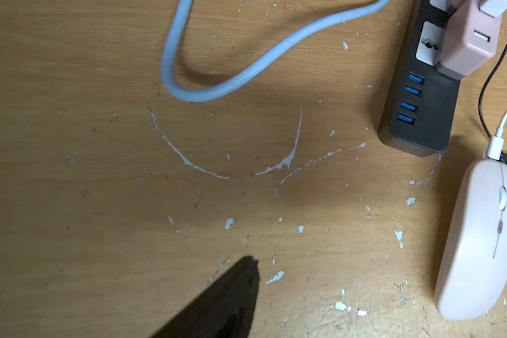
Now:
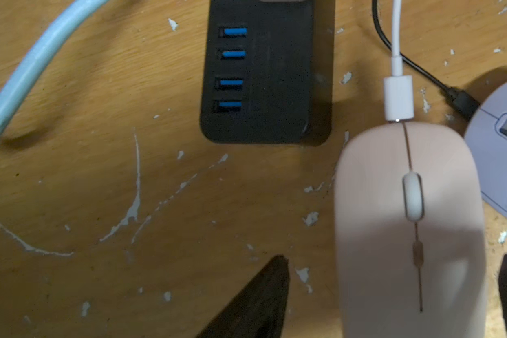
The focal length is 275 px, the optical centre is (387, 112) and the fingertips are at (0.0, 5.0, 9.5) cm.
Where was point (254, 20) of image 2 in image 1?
[429, 78]
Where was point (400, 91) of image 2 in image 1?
[498, 145]
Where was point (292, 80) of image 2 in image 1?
[444, 118]
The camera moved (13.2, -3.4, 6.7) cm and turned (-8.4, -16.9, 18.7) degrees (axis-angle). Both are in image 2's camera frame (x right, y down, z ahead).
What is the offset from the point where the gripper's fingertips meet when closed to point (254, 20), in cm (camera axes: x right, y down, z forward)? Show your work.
Match in image 1: (429, 78)
Lens distortion: small
Without the rotation = (429, 78) rotated by (8.4, 16.9, -18.7) degrees = (498, 4)
Shift in x = 498 - 254 = 244 px
Pixels from centre = 498 - 387 = 111 px
Depth = (focal length · move right - pixels from centre · move ahead) / shift = (275 · 13.2 - 111 · 6.7) / 244 = (3630 - 743.7) / 244 = 2886.3 / 244 = 11.8 cm
Right of the camera ≈ -5.7 cm
Down from the camera ≈ -3.7 cm
From the fingertips = (right, down, depth) - fingertips = (-5.7, -3.7, 11.8) - (0.0, 5.0, 9.5) = (-5.7, -8.7, 2.3) cm
Would the fingertips close on that exact spot? no
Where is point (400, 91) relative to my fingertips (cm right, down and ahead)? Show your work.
Match in image 1: (498, 145)
Lens distortion: small
Without the rotation = (498, 145) rotated by (8.4, 16.9, -18.7) degrees = (607, 48)
Shift in x = 607 - 400 = 207 px
Pixels from centre = 607 - 387 = 220 px
Depth = (focal length · move right - pixels from centre · move ahead) / shift = (275 · 13.2 - 220 · 6.7) / 207 = (3630 - 1474) / 207 = 2156 / 207 = 10.4 cm
Right of the camera = (x - centre x) · depth / focal length = (400 - 387) · 10.4 / 275 = 0.5 cm
Down from the camera = (y - centre y) · depth / focal length = (91 - 112) · 10.4 / 275 = -0.8 cm
From the fingertips = (right, down, depth) - fingertips = (0.5, -0.8, 10.4) - (0.0, 5.0, 9.5) = (0.5, -5.8, 0.9) cm
Would the fingertips close on that exact spot? no
